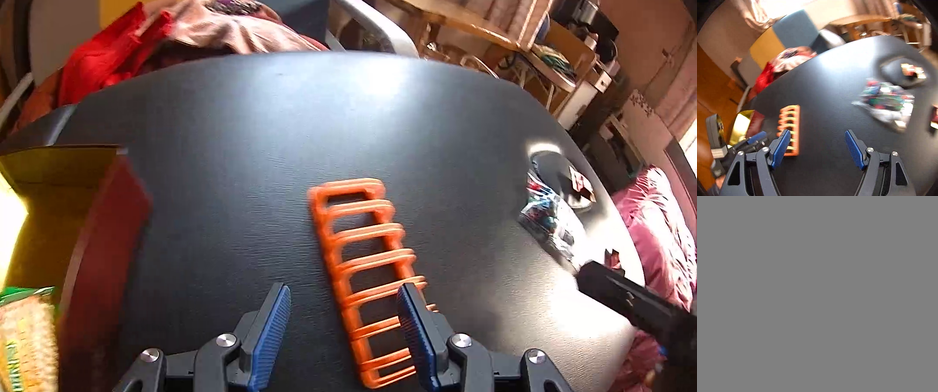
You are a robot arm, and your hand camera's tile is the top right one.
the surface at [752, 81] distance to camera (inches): 38.6
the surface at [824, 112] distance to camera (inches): 8.1
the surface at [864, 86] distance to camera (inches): 7.5
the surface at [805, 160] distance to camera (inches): 6.5
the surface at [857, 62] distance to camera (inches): 9.4
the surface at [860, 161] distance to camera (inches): 2.5
